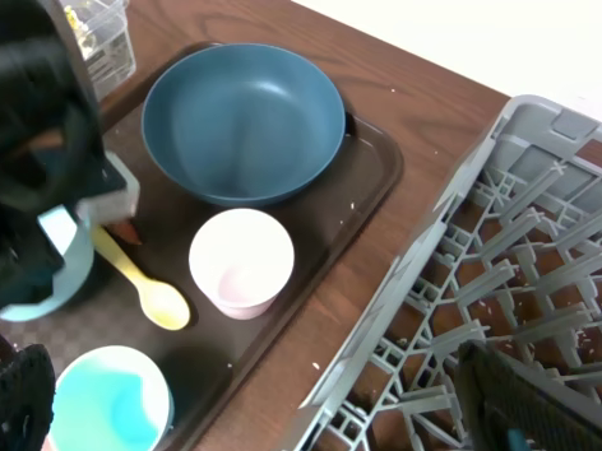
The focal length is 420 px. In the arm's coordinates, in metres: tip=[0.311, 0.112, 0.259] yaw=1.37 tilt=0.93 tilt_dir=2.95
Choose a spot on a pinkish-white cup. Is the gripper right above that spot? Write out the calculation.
Pinkish-white cup: at (242, 254)
Spot straight below the gripper: (253, 432)
Gap right in the picture ≈ -0.008 m
Gap up in the picture ≈ 0.133 m
Picture right, in the arm's axes = (cos(yaw), sin(yaw)) = (cos(1.37), sin(1.37)) = (0.199, 0.980)
Picture up, in the arm's axes = (-sin(yaw), cos(yaw)) = (-0.980, 0.199)
Move = gap right × picture right + gap up × picture up = -0.008 × (0.199, 0.980) + 0.133 × (-0.980, 0.199) = (-0.132, 0.019) m
Target = tip + move = (0.311, 0.112) + (-0.132, 0.019) = (0.179, 0.131) m
Length of the move = √((-0.132)² + 0.019²) = 0.133 m
Lined up (within 0.02 m)? 0.133 ≥ 0.02, so no
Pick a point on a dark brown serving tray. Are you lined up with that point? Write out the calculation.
Dark brown serving tray: at (205, 356)
Spot straight below the gripper: (253, 432)
Gap right in the picture ≈ -0.039 m
Gap up in the picture ≈ 0.058 m
Picture right, in the arm's axes = (cos(yaw), sin(yaw)) = (cos(1.37), sin(1.37)) = (0.199, 0.980)
Picture up, in the arm's axes = (-sin(yaw), cos(yaw)) = (-0.980, 0.199)
Move = gap right × picture right + gap up × picture up = -0.039 × (0.199, 0.980) + 0.058 × (-0.980, 0.199) = (-0.065, -0.027) m
Target = tip + move = (0.311, 0.112) + (-0.065, -0.027) = (0.246, 0.085) m
Length of the move = √((-0.065)² + (-0.027)²) = 0.070 m
Lined up (within 0.02 m)? 0.070 ≥ 0.02, so no
